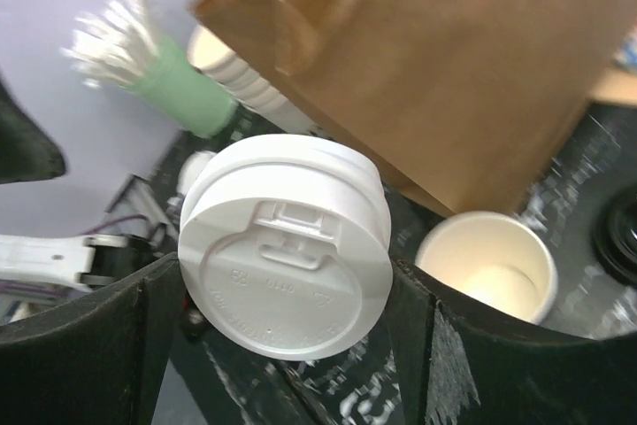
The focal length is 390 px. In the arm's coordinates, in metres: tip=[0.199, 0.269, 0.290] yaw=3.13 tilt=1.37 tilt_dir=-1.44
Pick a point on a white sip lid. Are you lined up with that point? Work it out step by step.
White sip lid: at (284, 261)
Where the gripper would land if lowered straight down: (282, 261)
Error right in the image: about 0.014 m
Error up in the image: about -0.008 m
Image right, in the arm's axes = (cos(yaw), sin(yaw)) = (cos(3.13), sin(3.13)) = (-1.000, 0.012)
Image up, in the arm's axes = (-sin(yaw), cos(yaw)) = (-0.012, -1.000)
Move = error right * image right + error up * image up = 0.014 * (-1.000, 0.012) + (-0.008) * (-0.012, -1.000) = (-0.014, 0.008) m
Goal = tip + move = (0.199, 0.269) + (-0.014, 0.008) = (0.185, 0.277) m
Length of the move = sqrt((-0.014)^2 + 0.008^2) = 0.016 m
Lined up (within 0.02 m)? 0.016 < 0.02, so yes
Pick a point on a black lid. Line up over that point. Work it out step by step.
Black lid: at (636, 223)
Where the gripper would land if lowered straight down: (282, 261)
Error right in the image: about 0.153 m
Error up in the image: about 0.071 m
Image right, in the arm's axes = (cos(yaw), sin(yaw)) = (cos(3.13), sin(3.13)) = (-1.000, 0.012)
Image up, in the arm's axes = (-sin(yaw), cos(yaw)) = (-0.012, -1.000)
Move = error right * image right + error up * image up = 0.153 * (-1.000, 0.012) + 0.071 * (-0.012, -1.000) = (-0.154, -0.069) m
Goal = tip + move = (0.199, 0.269) + (-0.154, -0.069) = (0.045, 0.200) m
Length of the move = sqrt((-0.154)^2 + (-0.069)^2) = 0.169 m
Lined up to begin with (within 0.02 m)? 0.169 >= 0.02, so no
